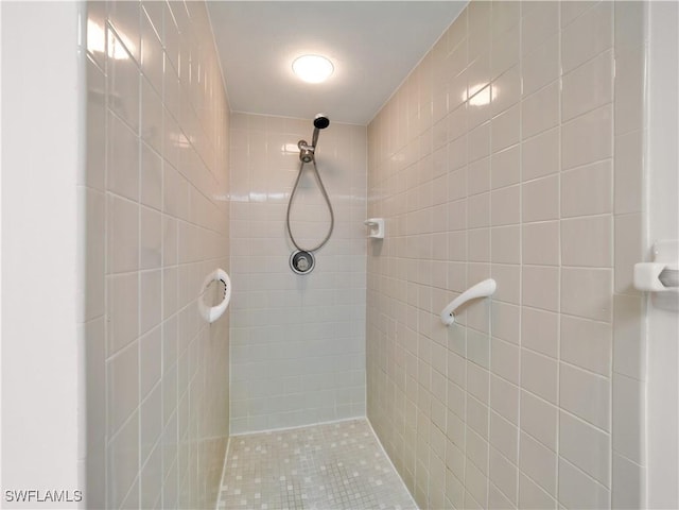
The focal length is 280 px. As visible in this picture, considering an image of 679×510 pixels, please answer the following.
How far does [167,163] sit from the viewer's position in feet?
2.05

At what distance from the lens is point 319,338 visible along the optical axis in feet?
6.23

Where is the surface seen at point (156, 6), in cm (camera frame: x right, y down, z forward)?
(-36, -49, 56)

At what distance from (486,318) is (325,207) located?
1.25 m

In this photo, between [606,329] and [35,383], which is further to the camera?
[606,329]

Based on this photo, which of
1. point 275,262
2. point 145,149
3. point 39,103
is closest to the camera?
point 39,103

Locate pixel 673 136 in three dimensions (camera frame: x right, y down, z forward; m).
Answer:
(0.58, -0.21, 0.49)

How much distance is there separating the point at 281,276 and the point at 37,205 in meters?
1.53

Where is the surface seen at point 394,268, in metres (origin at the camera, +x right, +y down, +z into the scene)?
(0.30, 0.07, 1.56)

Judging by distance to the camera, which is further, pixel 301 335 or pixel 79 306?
pixel 301 335

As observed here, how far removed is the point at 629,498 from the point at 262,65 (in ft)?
5.91

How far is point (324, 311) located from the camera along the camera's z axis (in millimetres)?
1900

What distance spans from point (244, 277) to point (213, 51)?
1.16 meters

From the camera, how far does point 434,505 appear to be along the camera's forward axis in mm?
1160

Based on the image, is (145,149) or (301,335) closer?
(145,149)

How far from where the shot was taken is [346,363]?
76.5 inches

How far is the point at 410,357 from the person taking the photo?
1380mm

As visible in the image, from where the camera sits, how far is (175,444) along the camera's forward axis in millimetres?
701

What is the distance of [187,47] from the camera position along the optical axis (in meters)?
0.78

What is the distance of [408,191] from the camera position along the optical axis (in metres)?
1.38

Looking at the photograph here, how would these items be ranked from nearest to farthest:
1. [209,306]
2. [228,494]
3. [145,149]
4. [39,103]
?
1. [39,103]
2. [145,149]
3. [209,306]
4. [228,494]

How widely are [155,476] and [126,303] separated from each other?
388 millimetres

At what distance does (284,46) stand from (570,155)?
44.6 inches
